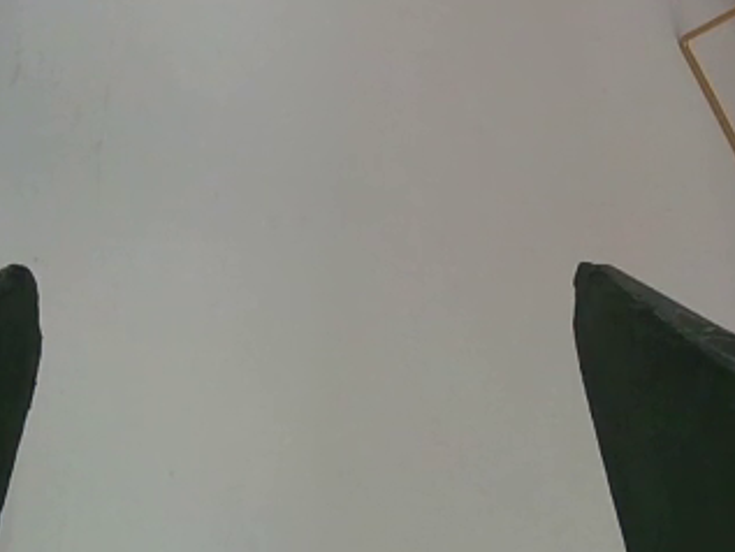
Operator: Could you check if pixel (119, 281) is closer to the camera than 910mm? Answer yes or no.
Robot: Yes
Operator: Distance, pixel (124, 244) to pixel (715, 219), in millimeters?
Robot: The distance of pixel (124, 244) from pixel (715, 219) is about 380mm.
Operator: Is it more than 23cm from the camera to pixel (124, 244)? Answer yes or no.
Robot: Yes
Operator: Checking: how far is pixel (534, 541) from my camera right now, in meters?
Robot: The depth of pixel (534, 541) is 0.469m.
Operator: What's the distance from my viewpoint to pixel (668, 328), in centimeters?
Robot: Along the camera's viewing axis, pixel (668, 328) is 11.5cm out.
